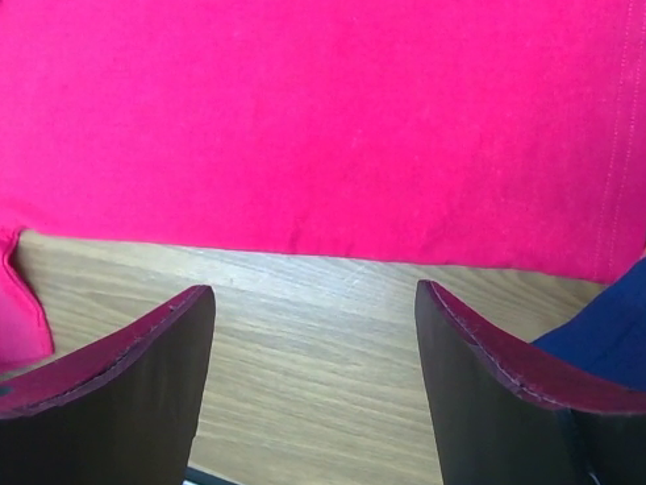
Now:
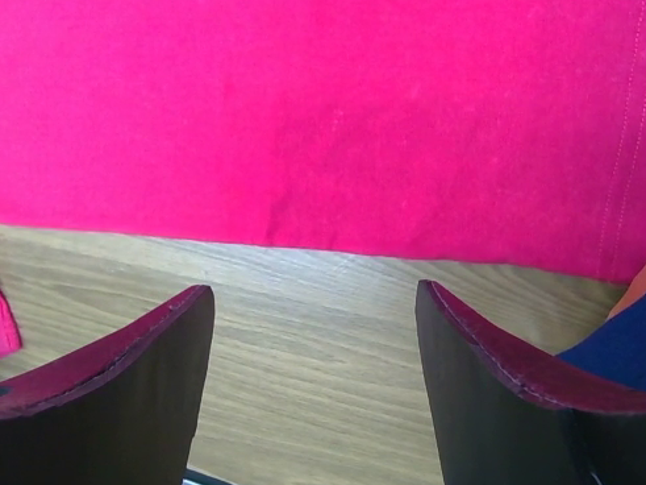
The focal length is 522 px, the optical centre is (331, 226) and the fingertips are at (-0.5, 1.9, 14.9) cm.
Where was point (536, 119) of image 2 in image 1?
[535, 136]
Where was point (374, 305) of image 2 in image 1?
[388, 309]
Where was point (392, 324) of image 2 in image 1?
[405, 328]
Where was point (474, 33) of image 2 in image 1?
[478, 60]
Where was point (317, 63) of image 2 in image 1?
[338, 88]
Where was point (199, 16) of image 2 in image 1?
[233, 47]
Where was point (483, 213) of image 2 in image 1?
[489, 221]
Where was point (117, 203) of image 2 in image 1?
[151, 215]
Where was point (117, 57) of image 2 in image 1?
[158, 84]
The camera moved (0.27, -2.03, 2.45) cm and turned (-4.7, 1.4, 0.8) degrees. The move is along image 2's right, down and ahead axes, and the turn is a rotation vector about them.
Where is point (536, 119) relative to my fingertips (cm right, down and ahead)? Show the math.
Match in image 1: (535, 136)
Lens distortion: small
Corrected for the turn = (535, 136) rotated by (4.7, -1.4, -0.8) degrees = (522, 89)
Shift in y = 89 − 119 = -30 px
Pixels from centre = 89 − 226 = -137 px
Depth = (focal length × move down − pixels from centre × move ahead) / shift = (522 × (-2.03) − (-137) × 2.45) / (-30) = (-1059.66 − (-335.65)) / (-30) = -724.01 / (-30) = 24.1 cm
Right of the camera = (x − centre x) × depth / focal length = (536 − 331) × 24.1 / 522 = 9.5 cm
Down from the camera = (y − centre y) × depth / focal length = (119 − 226) × 24.1 / 522 = -4.9 cm
Offset = (right, down, depth) − fingertips = (9.5, -4.9, 24.1) − (-0.5, 1.9, 14.9) = (10.0, -6.8, 9.2) cm
Would closing now pinch that exact spot? no
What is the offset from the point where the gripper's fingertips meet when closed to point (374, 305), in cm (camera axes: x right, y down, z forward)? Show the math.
Match in image 1: (388, 309)
Lens distortion: small
Corrected for the turn = (388, 309) rotated by (4.7, -1.4, -0.8) degrees = (375, 265)
Shift in y = 265 − 305 = -40 px
Pixels from centre = 265 − 226 = 39 px
Depth = (focal length × move down − pixels from centre × move ahead) / shift = (522 × (-2.03) − 39 × 2.45) / (-40) = (-1059.66 − 95.55) / (-40) = -1155.21 / (-40) = 28.9 cm
Right of the camera = (x − centre x) × depth / focal length = (374 − 331) × 28.9 / 522 = 2.4 cm
Down from the camera = (y − centre y) × depth / focal length = (305 − 226) × 28.9 / 522 = 4.4 cm
Offset = (right, down, depth) − fingertips = (2.4, 4.4, 28.9) − (-0.5, 1.9, 14.9) = (2.9, 2.5, 14.0) cm
Would closing now pinch that exact spot? no
